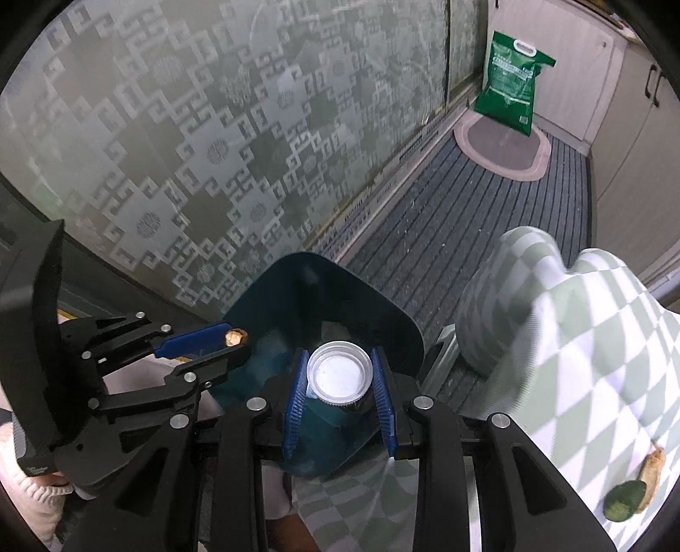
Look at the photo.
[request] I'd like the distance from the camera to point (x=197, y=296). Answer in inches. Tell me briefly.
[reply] Along the camera's viewing axis, point (x=197, y=296) is 13.0 in out.
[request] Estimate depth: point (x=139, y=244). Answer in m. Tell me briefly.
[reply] The z-distance from the camera to point (x=139, y=244) is 0.215 m.
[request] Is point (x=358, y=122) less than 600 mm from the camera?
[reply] yes
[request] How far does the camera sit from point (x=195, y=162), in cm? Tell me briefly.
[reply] Looking through the camera, point (x=195, y=162) is about 22.4 cm away.
